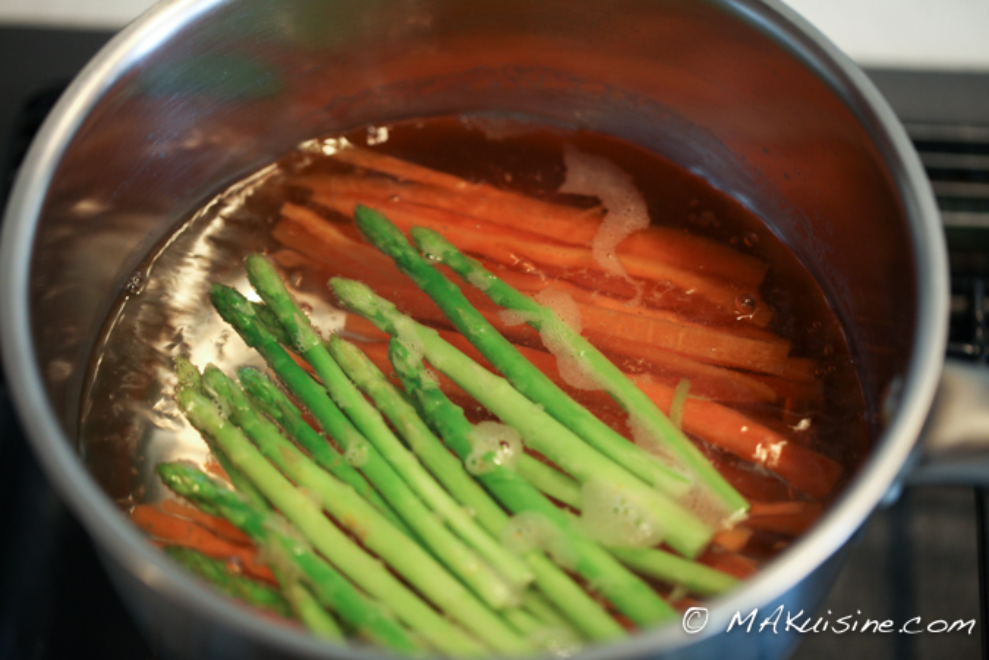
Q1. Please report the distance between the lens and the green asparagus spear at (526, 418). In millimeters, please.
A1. 248 mm or so.

